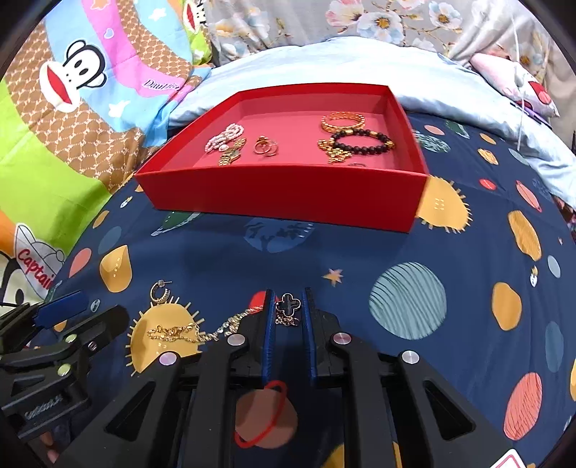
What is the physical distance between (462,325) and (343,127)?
23.6cm

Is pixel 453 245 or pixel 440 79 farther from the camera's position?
pixel 440 79

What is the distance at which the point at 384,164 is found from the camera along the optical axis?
19.2 centimetres

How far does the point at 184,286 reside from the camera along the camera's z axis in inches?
5.69

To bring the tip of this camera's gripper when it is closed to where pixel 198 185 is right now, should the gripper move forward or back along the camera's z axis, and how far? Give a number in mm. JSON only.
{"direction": "forward", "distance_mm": 30}

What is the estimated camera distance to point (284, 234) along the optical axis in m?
0.152

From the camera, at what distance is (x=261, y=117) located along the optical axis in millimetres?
311

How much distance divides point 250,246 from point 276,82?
0.363 metres

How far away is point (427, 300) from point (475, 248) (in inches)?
2.52

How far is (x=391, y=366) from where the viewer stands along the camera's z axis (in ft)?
0.215

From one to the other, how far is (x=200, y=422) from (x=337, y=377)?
0.047 m

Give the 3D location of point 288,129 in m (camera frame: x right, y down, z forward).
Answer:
(0.000, -0.149, 0.268)

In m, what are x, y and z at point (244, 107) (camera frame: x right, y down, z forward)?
(-0.073, -0.224, 0.319)

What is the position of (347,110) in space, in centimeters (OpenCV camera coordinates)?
(8.8, -19.7, 28.4)

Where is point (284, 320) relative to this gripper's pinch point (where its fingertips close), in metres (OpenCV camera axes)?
(-0.004, 0.008, -0.008)

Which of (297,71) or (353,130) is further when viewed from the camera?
(297,71)

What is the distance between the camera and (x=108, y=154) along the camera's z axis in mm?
276

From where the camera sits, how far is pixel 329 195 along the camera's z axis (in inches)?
5.25

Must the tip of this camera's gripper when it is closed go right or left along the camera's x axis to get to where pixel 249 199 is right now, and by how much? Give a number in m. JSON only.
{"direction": "left", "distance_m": 0.030}

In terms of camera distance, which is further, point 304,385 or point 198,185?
point 198,185

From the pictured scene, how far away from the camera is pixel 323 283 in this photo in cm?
13.0

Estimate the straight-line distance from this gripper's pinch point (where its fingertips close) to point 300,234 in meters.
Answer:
0.047

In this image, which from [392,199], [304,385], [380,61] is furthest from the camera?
[380,61]

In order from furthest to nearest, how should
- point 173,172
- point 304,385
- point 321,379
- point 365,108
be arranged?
point 365,108, point 173,172, point 304,385, point 321,379

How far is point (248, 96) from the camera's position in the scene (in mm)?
304

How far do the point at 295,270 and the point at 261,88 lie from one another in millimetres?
304

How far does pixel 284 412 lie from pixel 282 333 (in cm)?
4.6
